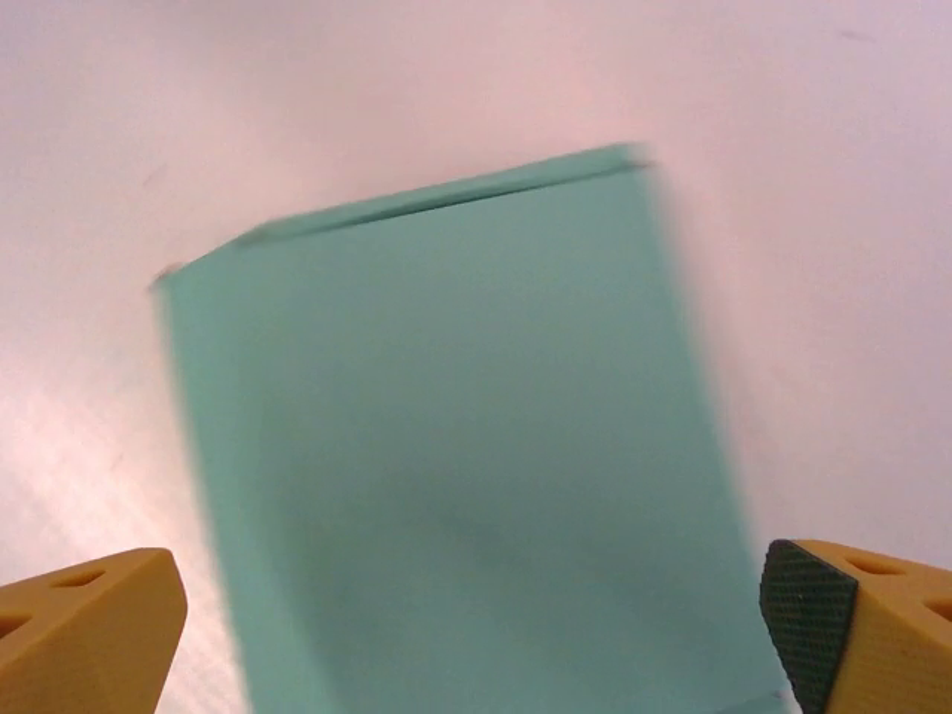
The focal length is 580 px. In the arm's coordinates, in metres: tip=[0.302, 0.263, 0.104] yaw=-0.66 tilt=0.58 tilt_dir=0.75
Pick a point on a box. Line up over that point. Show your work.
Box: pixel (448, 448)
Spot straight below the gripper: (457, 509)
Offset right in the picture ~ -0.002 m
Offset up in the picture ~ 0.017 m
Picture right, in the arm's axes = (cos(yaw), sin(yaw)) = (cos(-0.66), sin(-0.66)) = (0.790, -0.613)
Picture up, in the arm's axes = (-sin(yaw), cos(yaw)) = (0.613, 0.790)
Move = offset right * picture right + offset up * picture up = -0.002 * (0.790, -0.613) + 0.017 * (0.613, 0.790) = (0.009, 0.015) m
Goal = tip + move = (0.302, 0.263) + (0.009, 0.015) = (0.311, 0.278) m
Length of the move = sqrt(0.009**2 + 0.015**2) = 0.017 m
Already lined up (within 0.02 m)? 0.017 < 0.02, so yes
